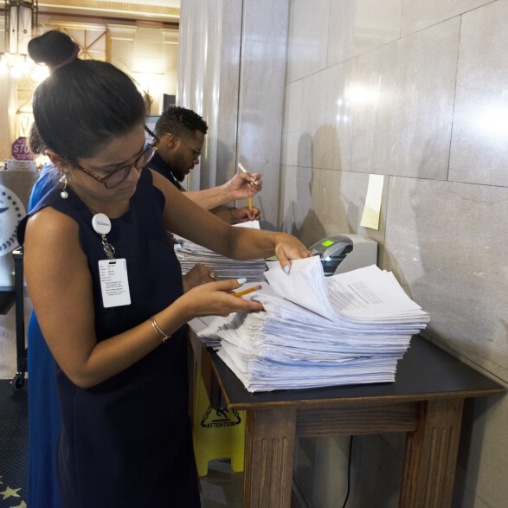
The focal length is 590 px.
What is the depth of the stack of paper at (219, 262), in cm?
205.1
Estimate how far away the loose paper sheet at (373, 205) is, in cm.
187.4
